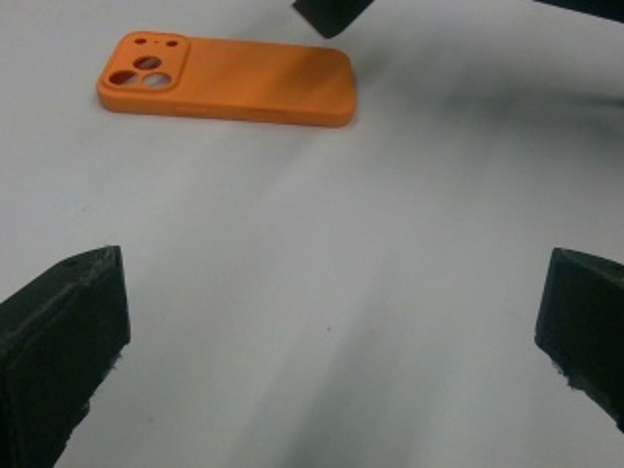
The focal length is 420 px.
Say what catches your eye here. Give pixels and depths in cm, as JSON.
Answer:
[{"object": "case", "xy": [229, 80], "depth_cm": 25.4}]

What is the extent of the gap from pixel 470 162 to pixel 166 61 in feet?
0.64

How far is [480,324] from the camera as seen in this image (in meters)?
0.18

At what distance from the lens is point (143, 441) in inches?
5.46

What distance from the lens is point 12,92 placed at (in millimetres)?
242

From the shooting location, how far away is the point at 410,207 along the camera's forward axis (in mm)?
221

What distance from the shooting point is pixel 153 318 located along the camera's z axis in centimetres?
16.6

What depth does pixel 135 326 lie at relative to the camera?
6.41 inches

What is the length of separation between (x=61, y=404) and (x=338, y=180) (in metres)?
0.18

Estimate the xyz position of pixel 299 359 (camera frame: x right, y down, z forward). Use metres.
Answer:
(-0.005, 0.049, 0.163)

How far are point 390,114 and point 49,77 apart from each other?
0.706 ft

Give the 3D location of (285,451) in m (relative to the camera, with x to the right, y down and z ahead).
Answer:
(-0.009, 0.074, 0.143)

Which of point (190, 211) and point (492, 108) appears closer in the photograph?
point (190, 211)

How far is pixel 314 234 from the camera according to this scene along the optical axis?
0.664 feet

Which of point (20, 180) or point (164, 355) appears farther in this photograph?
point (20, 180)

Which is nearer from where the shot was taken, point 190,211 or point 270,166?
point 190,211

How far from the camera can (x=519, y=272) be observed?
0.20 meters

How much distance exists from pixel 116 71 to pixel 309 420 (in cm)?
22.0
